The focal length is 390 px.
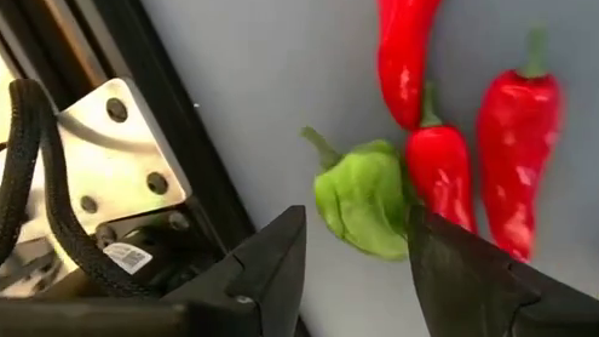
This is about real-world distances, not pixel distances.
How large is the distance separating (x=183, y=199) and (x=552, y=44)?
0.14m

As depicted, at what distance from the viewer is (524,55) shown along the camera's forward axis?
10.5 cm

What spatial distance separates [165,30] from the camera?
0.16 meters

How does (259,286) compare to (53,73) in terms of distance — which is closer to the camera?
(259,286)

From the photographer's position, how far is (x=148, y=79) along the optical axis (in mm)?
156

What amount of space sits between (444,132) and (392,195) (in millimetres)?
24

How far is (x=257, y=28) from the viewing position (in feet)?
0.46

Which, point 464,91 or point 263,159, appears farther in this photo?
point 263,159

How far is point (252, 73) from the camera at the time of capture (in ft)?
0.48

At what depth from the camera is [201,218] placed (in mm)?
164

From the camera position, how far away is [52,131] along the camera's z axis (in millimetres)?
164

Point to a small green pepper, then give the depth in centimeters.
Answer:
[366, 193], 11.8 centimeters

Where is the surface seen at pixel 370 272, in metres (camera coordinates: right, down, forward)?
(0.030, 0.043, 0.165)

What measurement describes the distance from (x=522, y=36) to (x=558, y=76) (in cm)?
1.5

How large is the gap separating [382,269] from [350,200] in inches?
2.18

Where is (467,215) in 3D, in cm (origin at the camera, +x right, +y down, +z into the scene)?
(5.2, 1.4, 11.9)

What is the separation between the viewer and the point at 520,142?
101 mm

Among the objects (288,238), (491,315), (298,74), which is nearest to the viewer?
(491,315)
